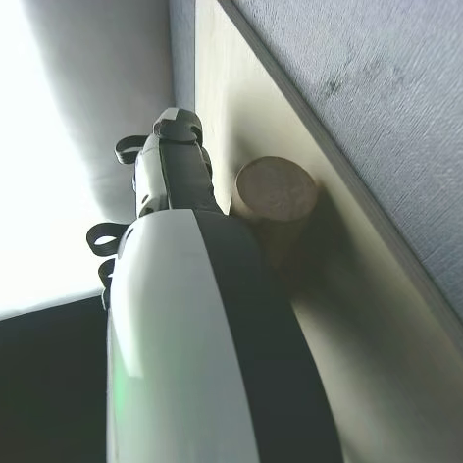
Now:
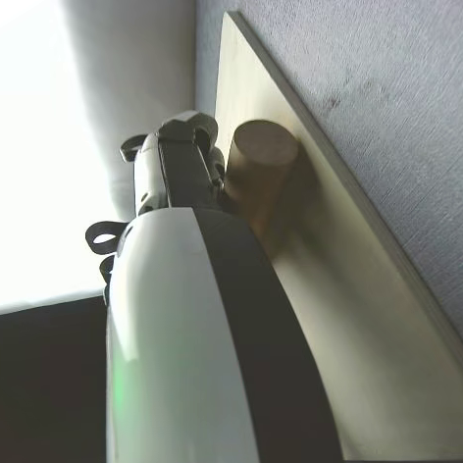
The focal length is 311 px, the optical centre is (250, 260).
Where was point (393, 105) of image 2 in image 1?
[409, 91]
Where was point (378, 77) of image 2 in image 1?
[389, 54]
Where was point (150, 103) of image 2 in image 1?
[127, 89]
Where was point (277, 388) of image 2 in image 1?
on the gripper
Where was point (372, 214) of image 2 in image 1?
[383, 221]
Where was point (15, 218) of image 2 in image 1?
out of view
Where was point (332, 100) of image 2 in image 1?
[330, 83]
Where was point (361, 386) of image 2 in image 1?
[373, 406]
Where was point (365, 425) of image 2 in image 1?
[378, 444]
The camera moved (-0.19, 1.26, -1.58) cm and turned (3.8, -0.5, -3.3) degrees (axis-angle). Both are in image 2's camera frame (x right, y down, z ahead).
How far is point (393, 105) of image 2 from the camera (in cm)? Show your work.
Same point in image 1: (409, 91)
Lens distortion: too large to triangulate
Depth by eye ≈ 8.9 cm
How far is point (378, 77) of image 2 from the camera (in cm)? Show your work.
Same point in image 1: (389, 54)
Lens distortion: too large to triangulate
Depth by eye ≈ 9.2 cm
